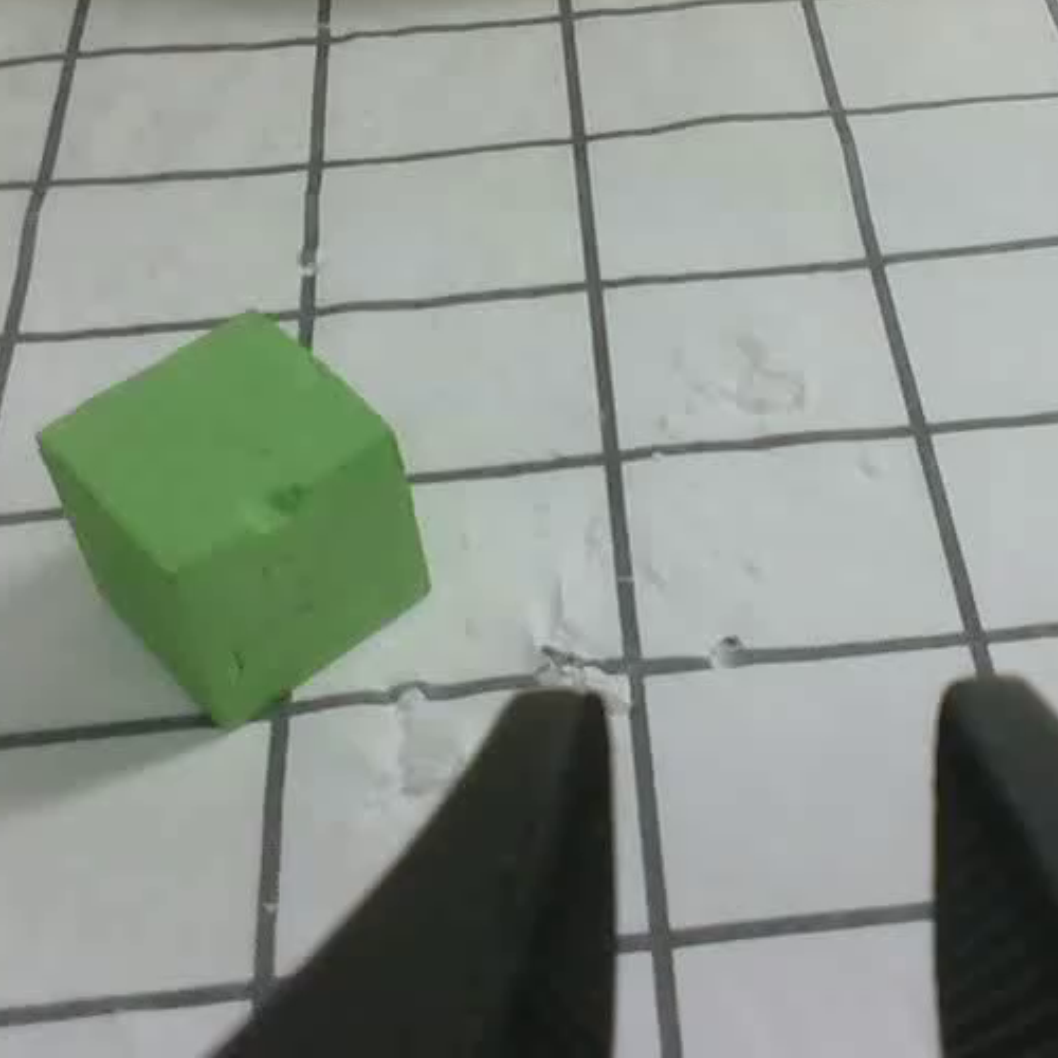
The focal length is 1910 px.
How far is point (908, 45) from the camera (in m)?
0.365
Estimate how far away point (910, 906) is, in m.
0.233
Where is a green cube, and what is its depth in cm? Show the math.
Pixel: (223, 462)
Endpoints: (154, 366), (337, 656)
Span in pixels = √((337 - 154)² + (656 - 366)²) = 343 px
Actual span ≈ 4.6 cm
Distance from the camera = focal length · actual span / span in pixels = 1910 · 4.6 / 343 = 25.6 cm
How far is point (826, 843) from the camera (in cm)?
24.0
